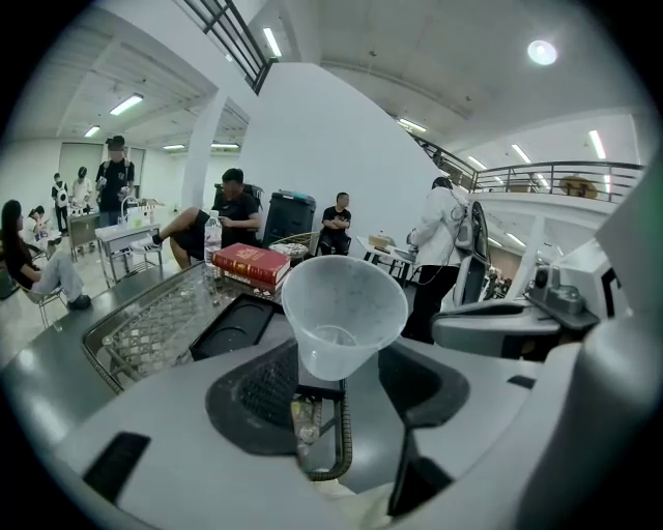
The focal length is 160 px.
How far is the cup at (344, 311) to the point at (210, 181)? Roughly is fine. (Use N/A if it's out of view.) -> Approximately 213 in.
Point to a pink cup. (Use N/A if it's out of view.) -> N/A
